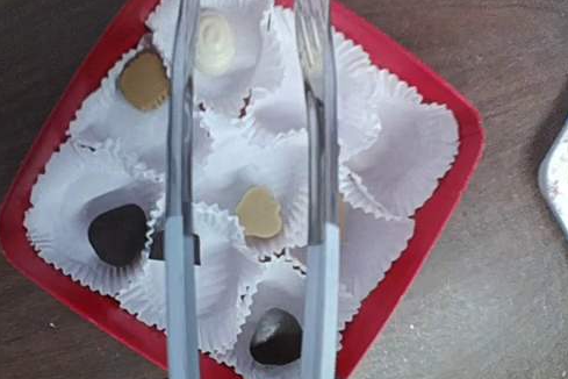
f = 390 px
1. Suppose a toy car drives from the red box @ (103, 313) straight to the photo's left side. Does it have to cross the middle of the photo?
no
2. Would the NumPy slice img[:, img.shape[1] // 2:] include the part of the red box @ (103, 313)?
no
